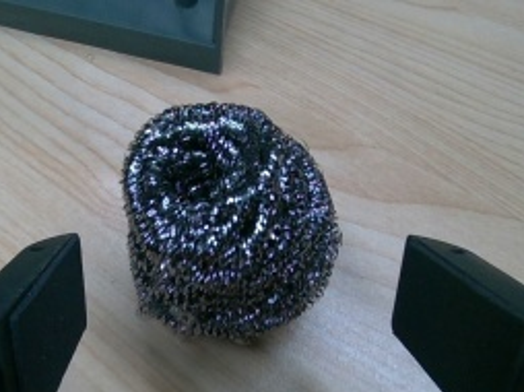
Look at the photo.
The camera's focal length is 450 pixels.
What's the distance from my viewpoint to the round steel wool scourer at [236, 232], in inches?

3.8

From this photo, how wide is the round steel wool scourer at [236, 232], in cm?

4.9

